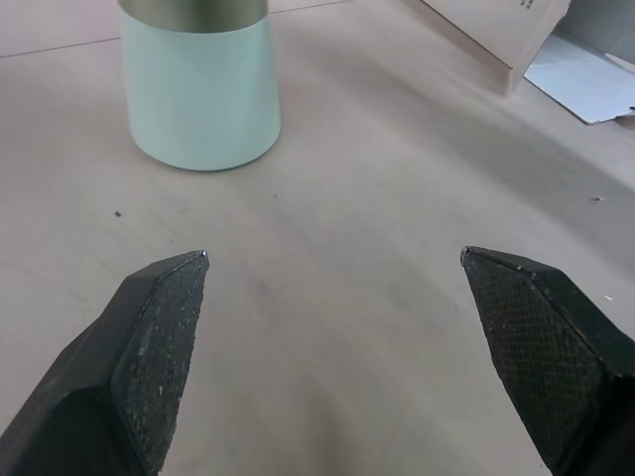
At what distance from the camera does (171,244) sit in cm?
19.2

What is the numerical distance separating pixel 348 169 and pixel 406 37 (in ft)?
0.747

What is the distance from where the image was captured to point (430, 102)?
32.3 centimetres

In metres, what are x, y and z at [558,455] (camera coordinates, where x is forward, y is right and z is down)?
(0.068, 0.040, 0.038)

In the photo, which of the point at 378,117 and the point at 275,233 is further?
the point at 378,117

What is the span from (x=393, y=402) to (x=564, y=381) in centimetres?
10.2

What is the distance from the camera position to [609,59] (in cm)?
42.6

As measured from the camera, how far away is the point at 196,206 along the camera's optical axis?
0.692 ft

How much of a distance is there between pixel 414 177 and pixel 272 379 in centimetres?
16.1

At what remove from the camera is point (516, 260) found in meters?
0.085

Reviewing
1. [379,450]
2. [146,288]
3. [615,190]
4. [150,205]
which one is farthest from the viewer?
[615,190]

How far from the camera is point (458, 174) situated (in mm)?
268

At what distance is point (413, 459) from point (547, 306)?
102mm

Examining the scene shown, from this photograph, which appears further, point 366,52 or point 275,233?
point 366,52

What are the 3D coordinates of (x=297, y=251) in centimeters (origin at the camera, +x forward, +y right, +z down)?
(20.3, -1.4, 0.7)

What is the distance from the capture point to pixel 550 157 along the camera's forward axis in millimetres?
300

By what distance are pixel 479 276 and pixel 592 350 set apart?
38 mm

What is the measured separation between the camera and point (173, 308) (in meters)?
0.078

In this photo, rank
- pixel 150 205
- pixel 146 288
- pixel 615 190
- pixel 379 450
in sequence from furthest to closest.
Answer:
1. pixel 615 190
2. pixel 150 205
3. pixel 379 450
4. pixel 146 288

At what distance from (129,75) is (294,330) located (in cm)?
15.4

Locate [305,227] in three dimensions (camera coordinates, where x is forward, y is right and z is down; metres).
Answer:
(0.215, -0.010, -0.006)

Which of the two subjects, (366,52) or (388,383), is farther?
(366,52)

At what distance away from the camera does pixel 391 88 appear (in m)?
0.326
